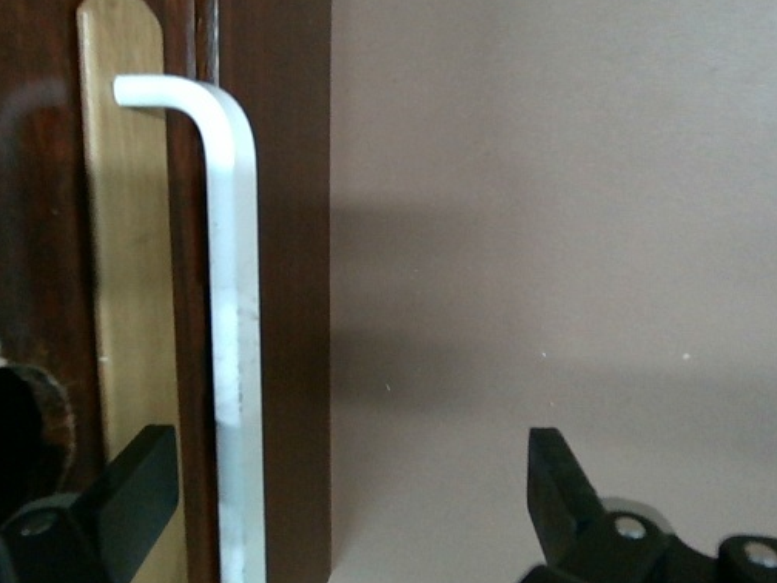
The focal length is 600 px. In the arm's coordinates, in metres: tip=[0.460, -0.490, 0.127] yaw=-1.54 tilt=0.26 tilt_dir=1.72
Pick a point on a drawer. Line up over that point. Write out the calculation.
Drawer: at (77, 247)
Going straight down, the gripper lands at: (440, 330)
Gap right in the image ≈ -0.052 m
Gap up in the image ≈ 0.064 m
Image right, in the arm's axes = (cos(yaw), sin(yaw)) = (cos(-1.54), sin(-1.54)) = (0.031, -1.000)
Image up, in the arm's axes = (-sin(yaw), cos(yaw)) = (1.000, 0.031)
Move = gap right × image right + gap up × image up = -0.052 × (0.031, -1.000) + 0.064 × (1.000, 0.031) = (0.062, 0.054) m
Target = tip + move = (0.460, -0.490) + (0.062, 0.054) = (0.522, -0.436) m
Distance to move = √(0.062² + 0.054²) = 0.082 m
Lined up to begin with (within 0.02 m)? 0.082 ≥ 0.02, so no
